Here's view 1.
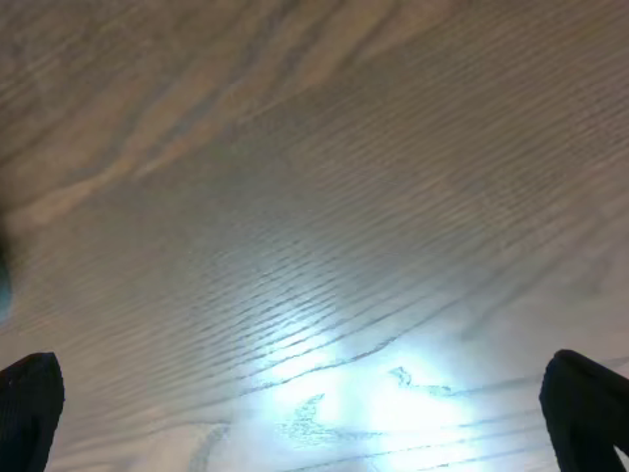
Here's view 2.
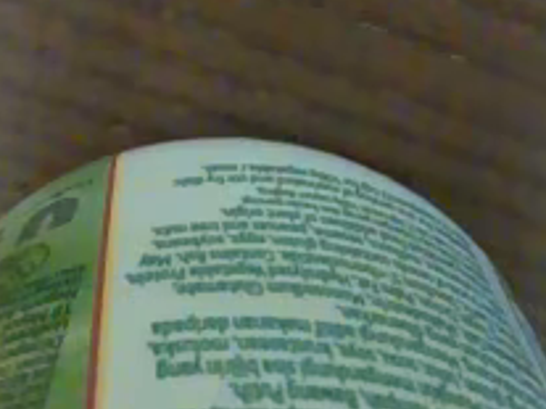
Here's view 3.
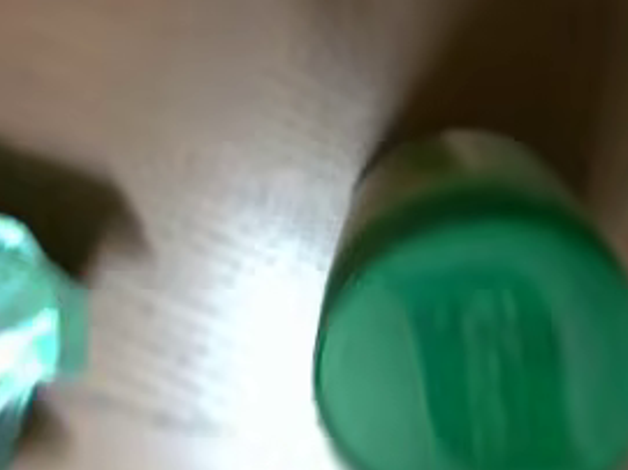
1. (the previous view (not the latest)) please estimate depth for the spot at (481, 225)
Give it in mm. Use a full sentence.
Relative to the camera, the spot at (481, 225) sits at a depth of 94 mm.
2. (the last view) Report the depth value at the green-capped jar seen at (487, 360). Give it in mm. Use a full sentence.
The distance from the camera to the green-capped jar seen at (487, 360) is 139 mm.
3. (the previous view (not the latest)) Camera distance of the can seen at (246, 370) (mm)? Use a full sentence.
Seen from the camera, the can seen at (246, 370) lies at a depth of 60 mm.
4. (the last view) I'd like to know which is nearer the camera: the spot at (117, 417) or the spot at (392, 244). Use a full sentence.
Comparing the spot at (117, 417) and the spot at (392, 244), the smaller distance from the camera belongs to the spot at (392, 244).
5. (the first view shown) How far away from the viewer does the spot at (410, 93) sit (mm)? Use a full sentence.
From where the picture was taken, the spot at (410, 93) is about 235 mm away.
